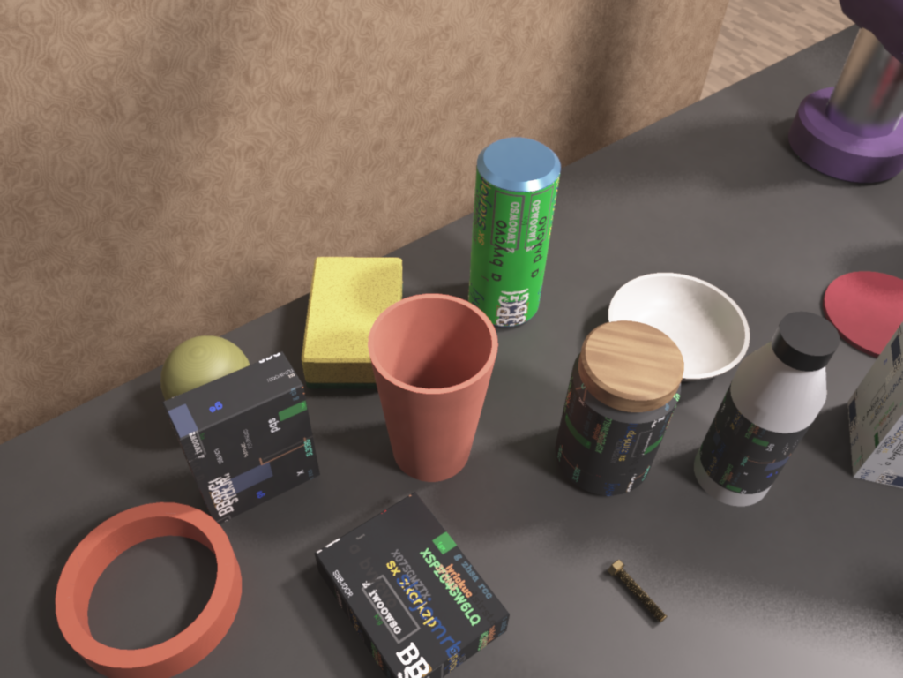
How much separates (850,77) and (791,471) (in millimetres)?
361

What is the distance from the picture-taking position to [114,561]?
474 mm

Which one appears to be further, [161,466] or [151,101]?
[151,101]

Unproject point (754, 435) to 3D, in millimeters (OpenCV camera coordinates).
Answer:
(169, 54, 454)

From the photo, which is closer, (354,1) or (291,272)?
(354,1)

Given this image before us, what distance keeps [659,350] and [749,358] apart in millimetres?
50

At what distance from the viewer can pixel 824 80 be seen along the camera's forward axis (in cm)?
82.1

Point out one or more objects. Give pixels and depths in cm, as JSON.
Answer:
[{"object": "box", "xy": [411, 592], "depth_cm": 44.0}]

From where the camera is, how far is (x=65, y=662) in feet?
1.43

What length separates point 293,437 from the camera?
18.49 inches

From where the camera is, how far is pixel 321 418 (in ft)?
1.78

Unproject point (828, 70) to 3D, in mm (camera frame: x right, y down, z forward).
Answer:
(387, -275, 834)

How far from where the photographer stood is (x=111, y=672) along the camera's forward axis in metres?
0.42

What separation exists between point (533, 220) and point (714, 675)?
28.4 cm

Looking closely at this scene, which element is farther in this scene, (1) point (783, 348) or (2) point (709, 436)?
(2) point (709, 436)

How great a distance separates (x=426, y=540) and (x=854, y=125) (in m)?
0.52

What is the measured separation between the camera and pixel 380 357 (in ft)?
1.53

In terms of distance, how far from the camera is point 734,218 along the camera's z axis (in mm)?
682
